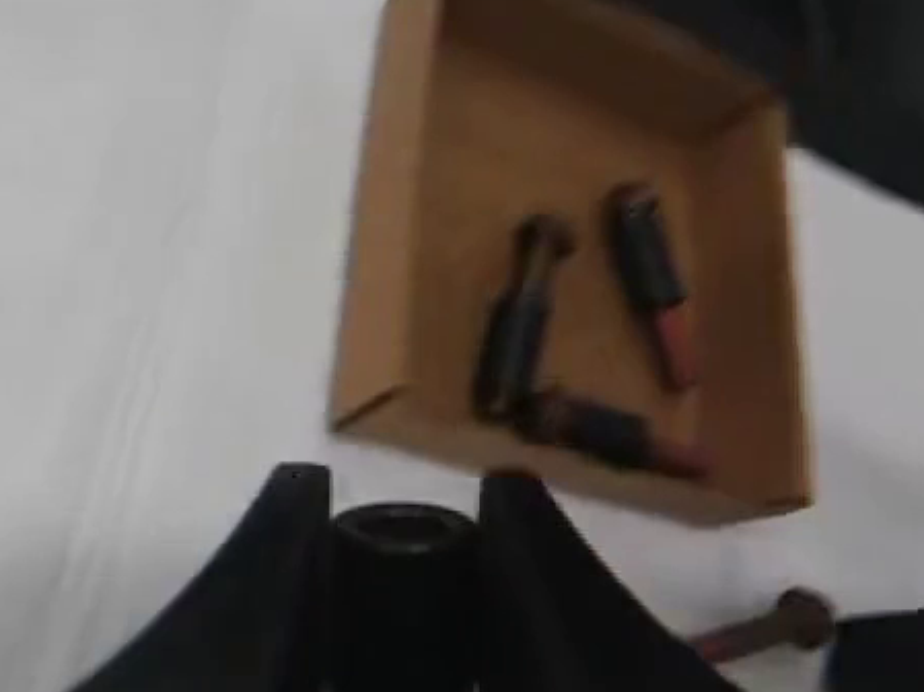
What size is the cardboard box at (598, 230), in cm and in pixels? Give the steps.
True size ≈ 17.1 cm
Edges: (565, 490), (627, 7)
Size in the image = √((627 - 565)² + (490 - 7)²) = 487 px
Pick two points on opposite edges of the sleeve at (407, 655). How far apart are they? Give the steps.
True size ≈ 1.5 cm
Edges: (331, 653), (477, 657)
Size in the image = √((477 - 331)² + (657 - 653)²) = 146 px
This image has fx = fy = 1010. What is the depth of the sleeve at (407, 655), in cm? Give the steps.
Depth = focal length × true size / size in the image = 1010 × 1.5 / 146 = 10.4 cm
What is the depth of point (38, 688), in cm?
23.7
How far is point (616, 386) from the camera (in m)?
0.35
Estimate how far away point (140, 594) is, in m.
0.26
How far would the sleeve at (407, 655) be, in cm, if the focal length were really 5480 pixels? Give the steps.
Depth = focal length × true size / size in the image = 5480 × 1.5 / 146 = 56.3 cm
